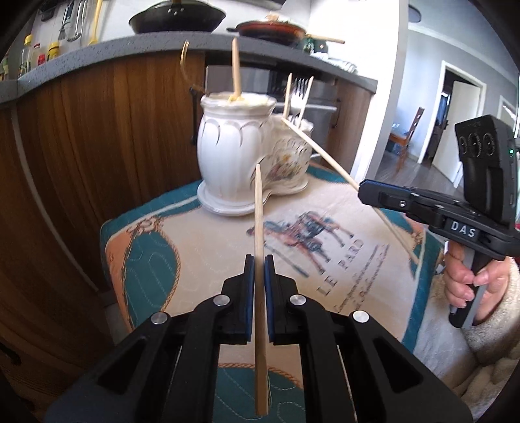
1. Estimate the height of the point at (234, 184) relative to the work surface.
2.2 in
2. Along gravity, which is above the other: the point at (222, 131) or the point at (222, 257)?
The point at (222, 131)
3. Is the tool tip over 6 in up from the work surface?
No
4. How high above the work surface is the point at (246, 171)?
2.9 in
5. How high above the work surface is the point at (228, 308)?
4.0 in
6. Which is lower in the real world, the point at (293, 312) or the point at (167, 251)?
The point at (167, 251)
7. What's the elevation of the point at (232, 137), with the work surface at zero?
4.5 in
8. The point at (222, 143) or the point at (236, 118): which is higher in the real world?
The point at (236, 118)
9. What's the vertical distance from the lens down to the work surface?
7.0 in
